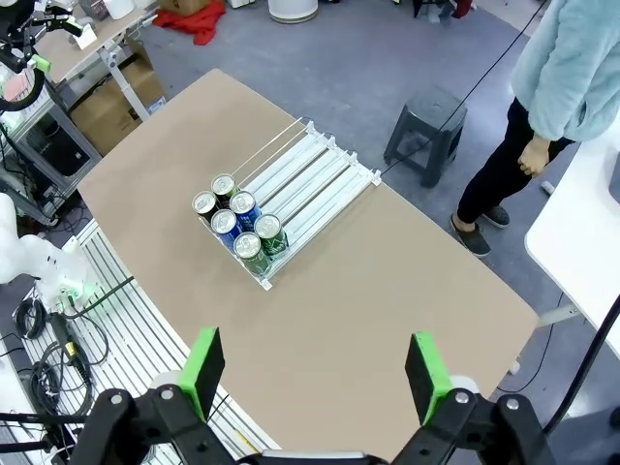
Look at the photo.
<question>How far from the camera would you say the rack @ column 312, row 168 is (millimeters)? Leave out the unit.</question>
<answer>850</answer>
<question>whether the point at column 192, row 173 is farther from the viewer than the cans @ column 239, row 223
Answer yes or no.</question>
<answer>yes</answer>
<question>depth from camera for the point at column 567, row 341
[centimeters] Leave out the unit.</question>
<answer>146.3</answer>
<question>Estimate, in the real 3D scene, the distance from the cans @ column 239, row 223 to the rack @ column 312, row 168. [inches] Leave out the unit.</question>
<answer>9.9</answer>
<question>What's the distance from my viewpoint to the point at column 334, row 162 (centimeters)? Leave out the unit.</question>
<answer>85.1</answer>
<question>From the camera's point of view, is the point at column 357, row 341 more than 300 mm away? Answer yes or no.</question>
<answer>yes</answer>
